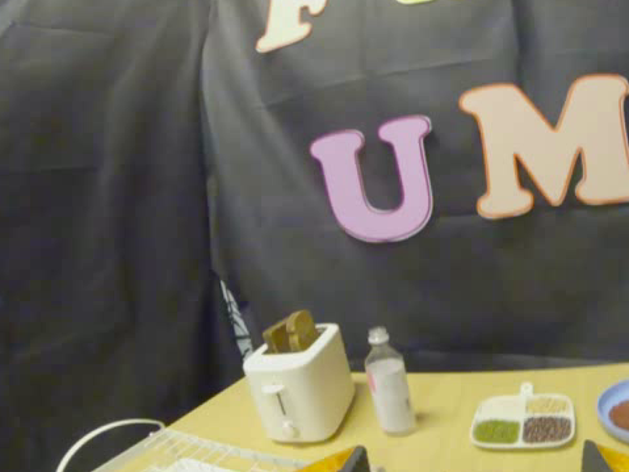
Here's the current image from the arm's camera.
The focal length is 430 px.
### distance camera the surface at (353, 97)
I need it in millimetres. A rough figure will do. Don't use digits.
nine hundred sixty-six millimetres

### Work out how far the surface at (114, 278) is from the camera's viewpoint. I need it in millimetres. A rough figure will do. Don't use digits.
nine hundred sixty millimetres

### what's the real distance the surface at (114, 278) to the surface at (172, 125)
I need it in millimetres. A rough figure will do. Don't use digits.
four hundred seventy-seven millimetres

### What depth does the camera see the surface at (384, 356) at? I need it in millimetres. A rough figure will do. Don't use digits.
five hundred eighty-three millimetres

